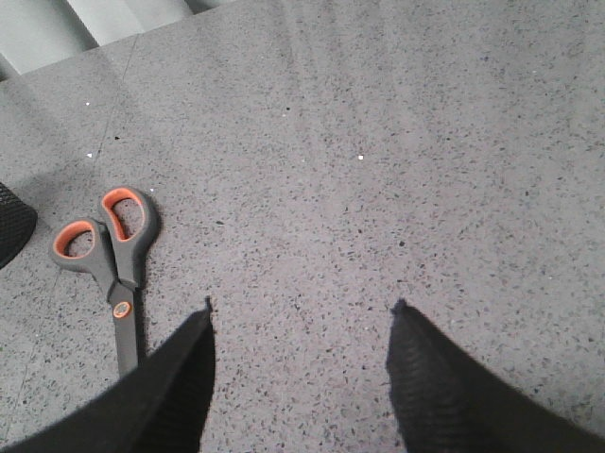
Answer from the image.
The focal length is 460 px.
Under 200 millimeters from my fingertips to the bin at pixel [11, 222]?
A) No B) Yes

A

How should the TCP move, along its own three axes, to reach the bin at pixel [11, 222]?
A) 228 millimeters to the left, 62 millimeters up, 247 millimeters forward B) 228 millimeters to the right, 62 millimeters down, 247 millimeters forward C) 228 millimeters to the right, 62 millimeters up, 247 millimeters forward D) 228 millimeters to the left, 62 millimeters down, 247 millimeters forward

D

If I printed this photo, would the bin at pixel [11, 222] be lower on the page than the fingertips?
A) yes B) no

B

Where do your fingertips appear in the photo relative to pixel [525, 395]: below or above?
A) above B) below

A

